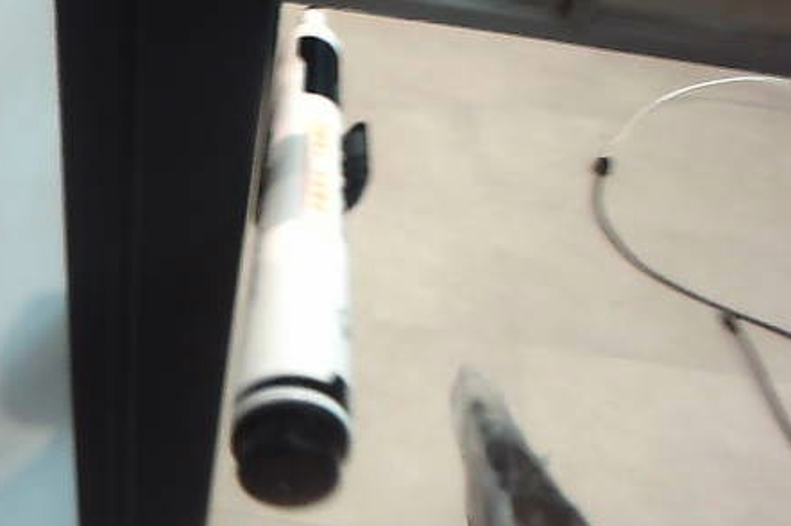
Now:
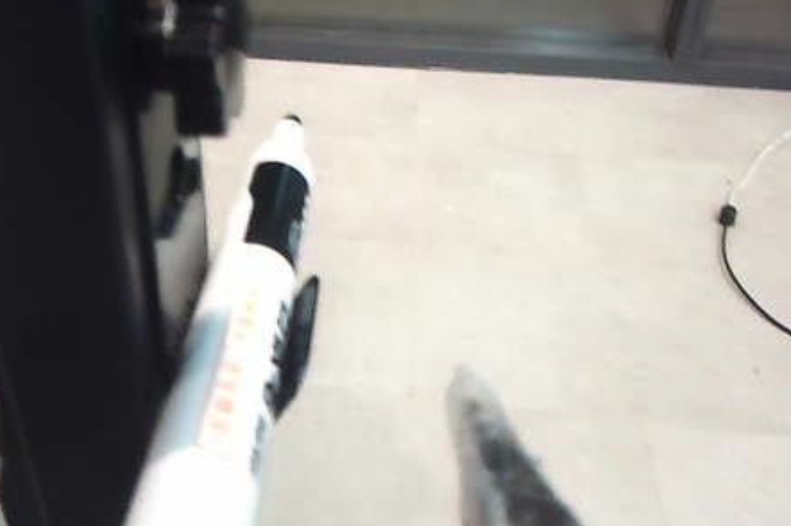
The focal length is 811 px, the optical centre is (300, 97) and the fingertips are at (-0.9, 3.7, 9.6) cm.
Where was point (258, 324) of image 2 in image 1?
[329, 148]
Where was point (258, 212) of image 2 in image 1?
[312, 71]
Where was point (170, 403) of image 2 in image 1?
[270, 194]
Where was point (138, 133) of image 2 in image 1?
out of view
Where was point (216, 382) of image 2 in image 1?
[308, 180]
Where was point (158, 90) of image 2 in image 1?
out of view
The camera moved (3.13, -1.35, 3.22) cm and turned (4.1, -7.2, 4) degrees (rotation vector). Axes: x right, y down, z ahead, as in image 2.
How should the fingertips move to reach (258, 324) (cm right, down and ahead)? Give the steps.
Match in image 1: (329, 148)
Lens distortion: small
Without the rotation = (329, 148) rotated by (-4.1, 7.2, -4) degrees = (438, 202)
Parallax in x = 438 - 258 = 180 px
Pixels from centre = 438 - 300 = 138 px
Depth = (focal length * move right - pixels from centre * move ahead) / parallax = (811 * 3.13 - 138 * 3.22) / 180 = (2538.43 - 444.36) / 180 = 2094.07 / 180 = 11.6 cm
Right of the camera = (x - centre x) * depth / focal length = (258 - 300) * 11.6 / 811 = -0.6 cm
Down from the camera = (y - centre y) * depth / focal length = (324 - 97) * 11.6 / 811 = 3.2 cm
Offset = (right, down, depth) - fingertips = (-0.6, 3.2, 11.6) - (-0.9, 3.7, 9.6) = (0.3, -0.5, 2.0) cm
Would the fingertips close on that exact spot? no
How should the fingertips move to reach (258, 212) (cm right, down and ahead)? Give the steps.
Match in image 1: (312, 71)
Lens distortion: small
Without the rotation = (312, 71) rotated by (-4.1, 7.2, -4) degrees = (415, 125)
Parallax in x = 415 - 258 = 157 px
Pixels from centre = 415 - 300 = 115 px
Depth = (focal length * move right - pixels from centre * move ahead) / parallax = (811 * 3.13 - 115 * 3.22) / 157 = (2538.43 - 370.3) / 157 = 2168.13 / 157 = 13.8 cm
Right of the camera = (x - centre x) * depth / focal length = (258 - 300) * 13.8 / 811 = -0.7 cm
Down from the camera = (y - centre y) * depth / focal length = (212 - 97) * 13.8 / 811 = 2.0 cm
Offset = (right, down, depth) - fingertips = (-0.7, 2.0, 13.8) - (-0.9, 3.7, 9.6) = (0.2, -1.7, 4.2) cm
Would the fingertips close on that exact spot? no
